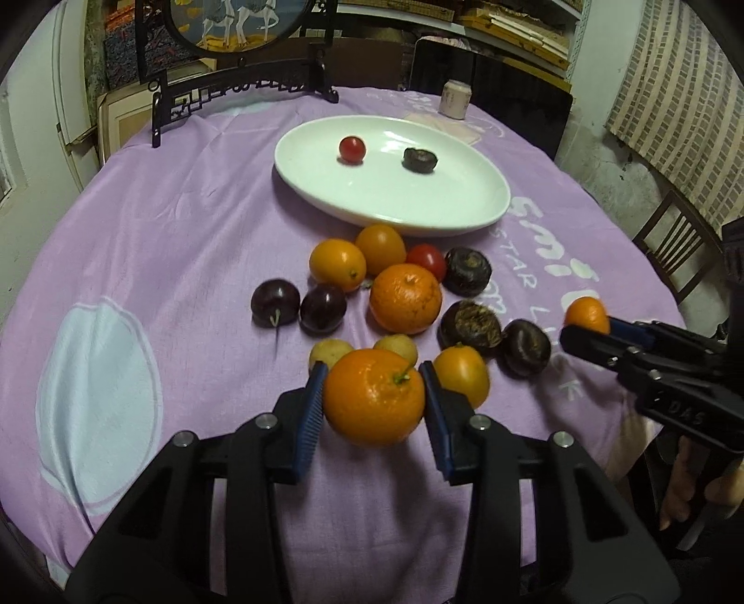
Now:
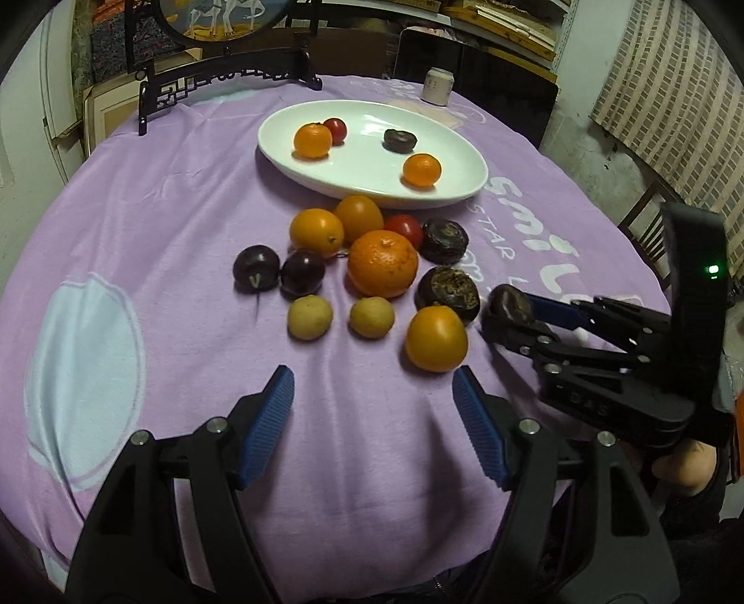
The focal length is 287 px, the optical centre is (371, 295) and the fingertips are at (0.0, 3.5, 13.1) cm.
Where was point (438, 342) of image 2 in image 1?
[461, 384]
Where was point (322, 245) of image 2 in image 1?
[344, 280]
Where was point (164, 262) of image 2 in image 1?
[179, 292]
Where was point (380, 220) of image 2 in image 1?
[403, 251]
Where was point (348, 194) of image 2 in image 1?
[369, 223]
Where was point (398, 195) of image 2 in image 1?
[421, 223]
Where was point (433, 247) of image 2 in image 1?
[456, 279]
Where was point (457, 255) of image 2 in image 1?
[480, 287]
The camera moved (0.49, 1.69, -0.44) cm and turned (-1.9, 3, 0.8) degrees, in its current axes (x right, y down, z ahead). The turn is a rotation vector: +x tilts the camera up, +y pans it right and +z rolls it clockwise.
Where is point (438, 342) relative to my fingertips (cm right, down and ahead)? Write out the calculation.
Match in image 1: (461, 384)
Lens distortion: too large to triangulate
Depth by eye ≈ 14.0 cm
Right of the camera ≈ 3.4 cm
Down from the camera ≈ 2.4 cm
Offset = (right, down, depth) − fingertips = (3.4, 2.4, 14.0) − (0.0, 3.5, 13.1) = (3.4, -1.1, 0.9) cm
Is that point where the fingertips would close? maybe
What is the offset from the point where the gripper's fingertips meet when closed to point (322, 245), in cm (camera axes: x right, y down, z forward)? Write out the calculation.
Match in image 1: (344, 280)
Lens distortion: small
Without the rotation = (344, 280) rotated by (1.9, -3, -0.8) degrees = (328, 271)
Shift in y = 271 − 245 = 26 px
Pixels from centre = 271 − 295 = -24 px
Depth = (focal length × move down − pixels from centre × move ahead) / shift = (287 × 1.69 − (-24) × (-0.44)) / 26 = (485.03 − 10.56) / 26 = 474.47 / 26 = 18.2 cm
Right of the camera ≈ -3.2 cm
Down from the camera ≈ -3.3 cm
Offset = (right, down, depth) − fingertips = (-3.2, -3.3, 18.2) − (0.0, 3.5, 13.1) = (-3.2, -6.8, 5.1) cm
Is that point where the fingertips would close? no
